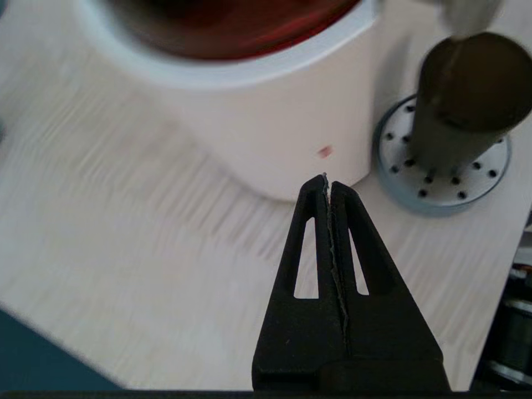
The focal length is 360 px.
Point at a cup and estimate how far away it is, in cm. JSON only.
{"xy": [469, 105], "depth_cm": 24.8}
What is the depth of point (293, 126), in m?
0.236
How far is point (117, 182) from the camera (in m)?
0.463
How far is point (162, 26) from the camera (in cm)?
18.6
